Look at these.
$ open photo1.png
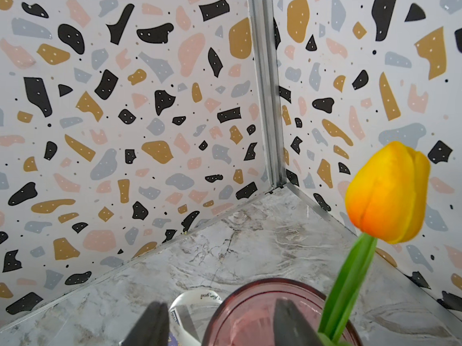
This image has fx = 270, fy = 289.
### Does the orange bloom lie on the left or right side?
right

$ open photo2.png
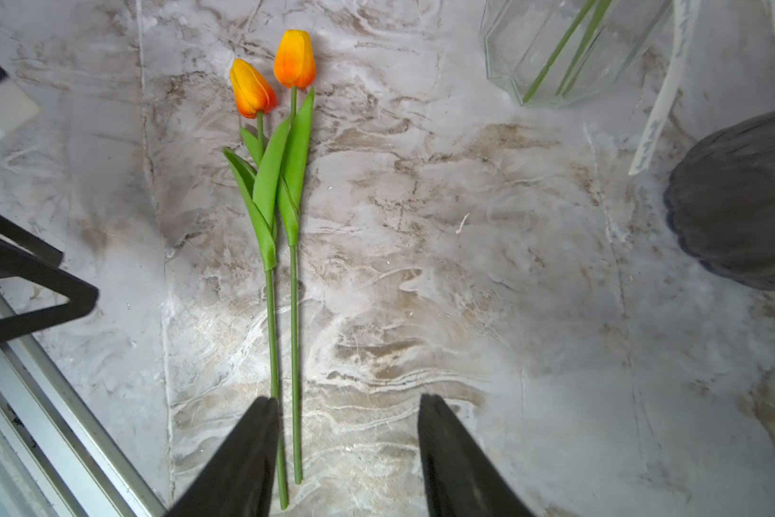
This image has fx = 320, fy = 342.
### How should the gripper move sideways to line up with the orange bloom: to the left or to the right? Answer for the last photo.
left

